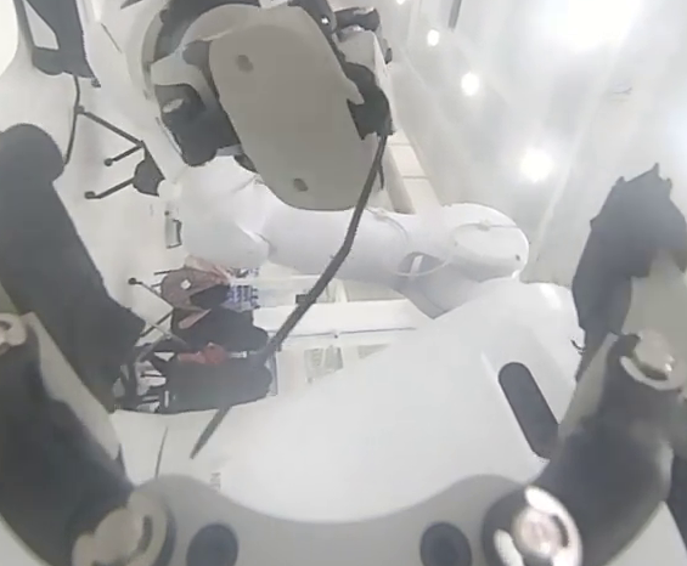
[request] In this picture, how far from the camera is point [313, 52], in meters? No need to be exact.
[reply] About 0.16 m.
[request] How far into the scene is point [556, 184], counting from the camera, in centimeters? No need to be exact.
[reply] About 451 cm.
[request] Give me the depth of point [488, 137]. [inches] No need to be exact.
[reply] About 218 in.
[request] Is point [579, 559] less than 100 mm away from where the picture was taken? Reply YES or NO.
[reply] YES.
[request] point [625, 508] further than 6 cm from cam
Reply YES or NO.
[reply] YES.
